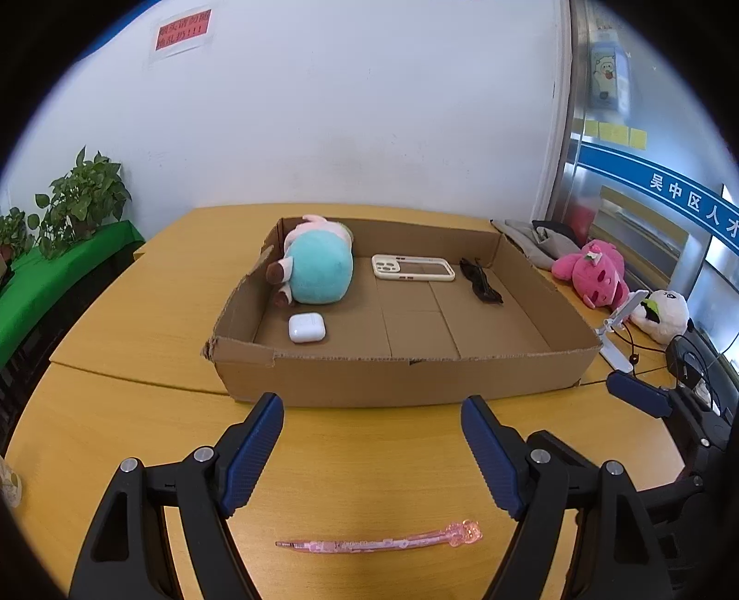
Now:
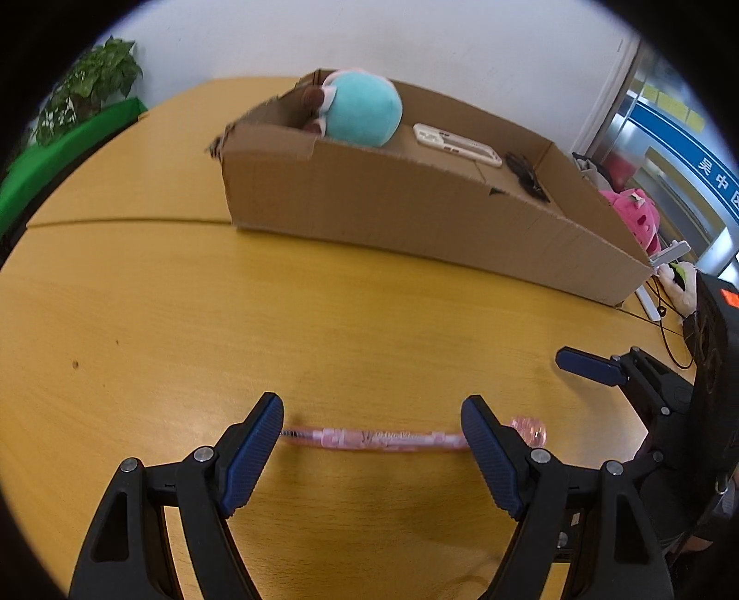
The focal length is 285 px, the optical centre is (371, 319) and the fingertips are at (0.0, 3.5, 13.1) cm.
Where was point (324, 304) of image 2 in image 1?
[306, 458]
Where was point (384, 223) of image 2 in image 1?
[338, 395]
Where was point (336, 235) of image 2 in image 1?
[308, 404]
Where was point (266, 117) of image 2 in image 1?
[240, 300]
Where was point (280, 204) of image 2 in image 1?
[261, 389]
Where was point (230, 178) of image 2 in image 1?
[222, 374]
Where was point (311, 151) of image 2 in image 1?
[273, 362]
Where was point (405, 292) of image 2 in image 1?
[364, 440]
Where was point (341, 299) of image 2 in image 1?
[317, 453]
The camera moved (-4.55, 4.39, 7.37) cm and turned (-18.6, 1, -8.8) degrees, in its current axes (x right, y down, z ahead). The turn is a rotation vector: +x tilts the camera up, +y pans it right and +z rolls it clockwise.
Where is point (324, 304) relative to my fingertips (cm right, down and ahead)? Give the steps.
Same point in image 1: (306, 458)
Lens distortion: too large to triangulate
Depth by eye ≈ 17.6 cm
Right of the camera = (x - centre x) · depth / focal length = (324 - 371) · 17.6 / 285 = -2.9 cm
Down from the camera = (y - centre y) · depth / focal length = (304 - 319) · 17.6 / 285 = -0.9 cm
Offset = (right, down, depth) - fingertips = (-2.9, -0.9, 17.6) - (0.0, 3.5, 13.1) = (-2.9, -4.4, 4.5) cm
Between the fingers? no
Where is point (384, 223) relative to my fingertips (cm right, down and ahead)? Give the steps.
Same point in image 1: (338, 395)
Lens distortion: too large to triangulate
Depth by eye ≈ 18.1 cm
Right of the camera ≈ 0.8 cm
Down from the camera ≈ -6.4 cm
Offset = (right, down, depth) - fingertips = (0.8, -6.4, 18.1) - (0.0, 3.5, 13.1) = (0.8, -9.9, 5.0) cm
Between the fingers? no
